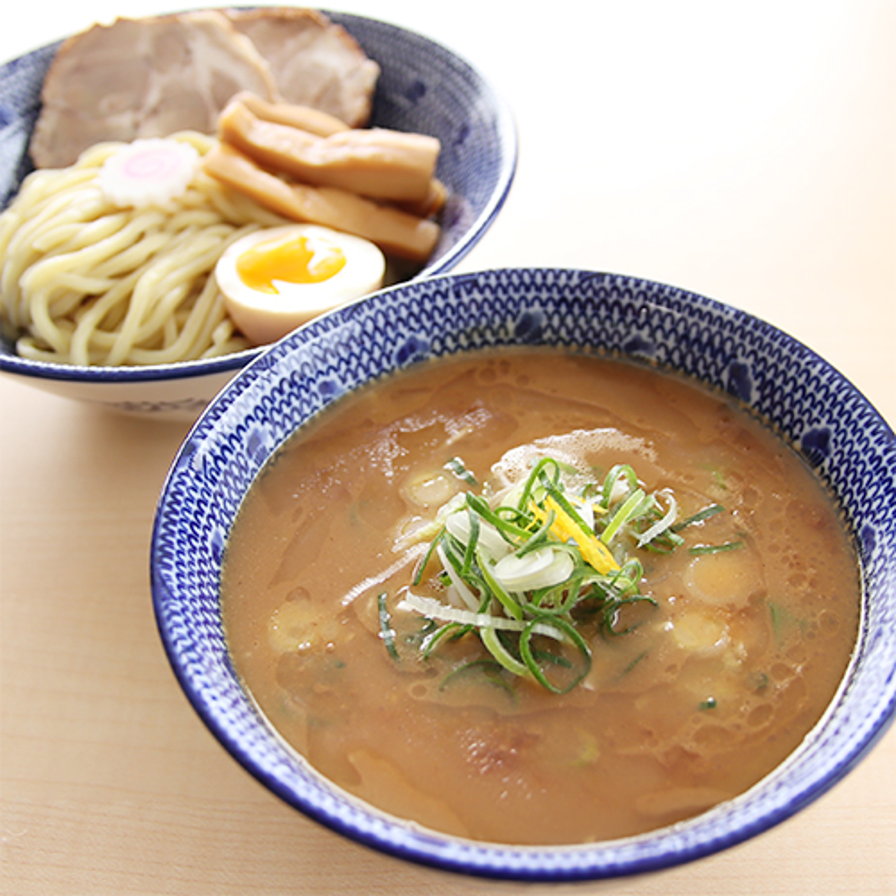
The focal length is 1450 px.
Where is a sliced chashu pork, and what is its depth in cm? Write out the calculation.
Location: (144, 83)
Edge pixels: (40, 115), (253, 47)
Apparent size = sqrt((253 - 40)^2 + (115 - 47)^2) = 224 px
Actual size: about 7.9 cm
Distance from the camera = focal length * actual size / apparent size = 1450 * 7.9 / 224 = 51.1 cm
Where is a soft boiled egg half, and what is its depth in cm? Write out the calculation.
Location: (294, 276)
Edge pixels: (224, 294), (382, 255)
Apparent size = sqrt((382 - 224)^2 + (294 - 255)^2) = 163 px
Actual size: about 5.0 cm
Distance from the camera = focal length * actual size / apparent size = 1450 * 5.0 / 163 = 44.5 cm
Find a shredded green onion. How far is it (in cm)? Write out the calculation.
Location: (542, 568)
Edge pixels: (384, 640), (714, 504)
Apparent size = sqrt((714 - 384)^2 + (640 - 504)^2) = 357 px
Actual size: about 8.2 cm
Distance from the camera = focal length * actual size / apparent size = 1450 * 8.2 / 357 = 33.3 cm
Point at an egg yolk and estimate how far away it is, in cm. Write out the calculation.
Location: (289, 262)
Edge pixels: (237, 269), (344, 257)
Apparent size = sqrt((344 - 237)^2 + (269 - 257)^2) = 108 px
Actual size: about 3.3 cm
Distance from the camera = focal length * actual size / apparent size = 1450 * 3.3 / 108 = 44.3 cm
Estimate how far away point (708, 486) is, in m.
0.357
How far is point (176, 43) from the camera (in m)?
0.511
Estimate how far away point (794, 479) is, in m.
0.355
